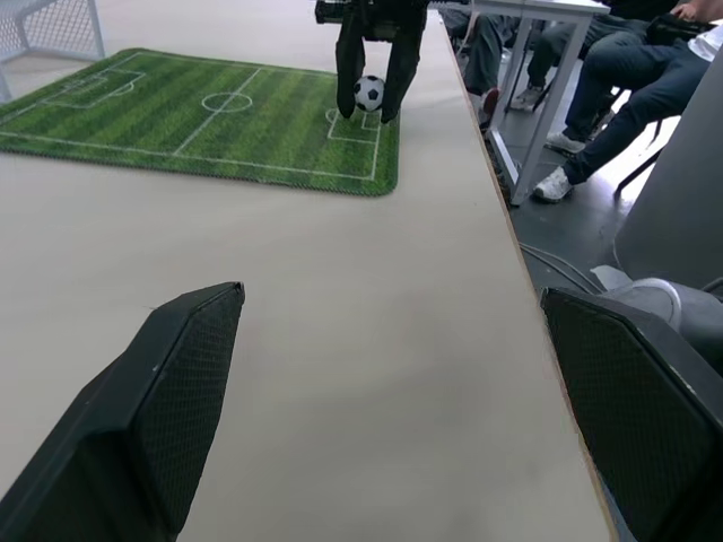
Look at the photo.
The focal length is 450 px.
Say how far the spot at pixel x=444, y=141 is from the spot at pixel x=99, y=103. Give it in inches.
The estimated distance from the spot at pixel x=99, y=103 to the spot at pixel x=444, y=141 is 8.5 in.
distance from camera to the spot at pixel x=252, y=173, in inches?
The depth of the spot at pixel x=252, y=173 is 8.7 in.
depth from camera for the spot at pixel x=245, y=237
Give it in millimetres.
In camera coordinates, the spot at pixel x=245, y=237 has a depth of 185 mm.
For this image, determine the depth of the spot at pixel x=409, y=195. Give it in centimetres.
The camera sees the spot at pixel x=409, y=195 at a depth of 22.4 cm.
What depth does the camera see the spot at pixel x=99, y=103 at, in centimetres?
The depth of the spot at pixel x=99, y=103 is 27.6 cm.
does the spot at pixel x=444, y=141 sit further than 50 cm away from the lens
No.
